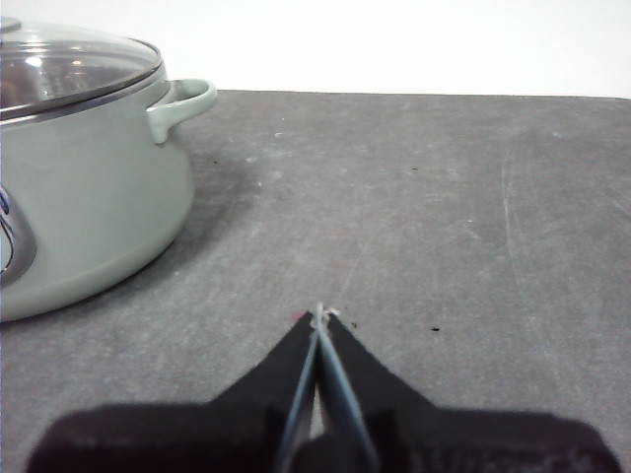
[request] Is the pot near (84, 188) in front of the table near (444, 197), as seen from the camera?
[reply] yes
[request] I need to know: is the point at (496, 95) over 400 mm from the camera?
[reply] yes
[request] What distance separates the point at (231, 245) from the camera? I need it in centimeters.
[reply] Around 36.4 cm.
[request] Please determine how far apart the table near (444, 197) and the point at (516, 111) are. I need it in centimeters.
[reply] The distance is about 29.1 cm.
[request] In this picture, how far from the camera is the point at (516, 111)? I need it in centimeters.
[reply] It's about 63.0 cm away.
